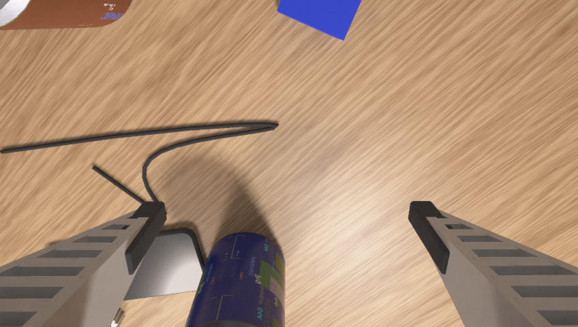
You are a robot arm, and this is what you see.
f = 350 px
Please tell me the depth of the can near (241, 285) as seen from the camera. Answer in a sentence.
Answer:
I'd estimate 0.254 m.
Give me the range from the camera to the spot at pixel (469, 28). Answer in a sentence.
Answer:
It's about 0.256 m away.
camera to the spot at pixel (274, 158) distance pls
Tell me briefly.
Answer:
Roughly 0.294 m.
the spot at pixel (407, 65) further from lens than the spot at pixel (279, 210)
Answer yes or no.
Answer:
No
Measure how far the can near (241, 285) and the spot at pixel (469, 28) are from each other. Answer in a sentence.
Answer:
They're about 0.253 m apart.
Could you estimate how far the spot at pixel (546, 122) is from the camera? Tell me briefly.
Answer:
Roughly 0.284 m from the viewpoint.
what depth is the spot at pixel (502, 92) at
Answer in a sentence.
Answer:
It's 0.274 m away.
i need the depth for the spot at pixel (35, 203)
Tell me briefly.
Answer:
0.310 m from the camera.
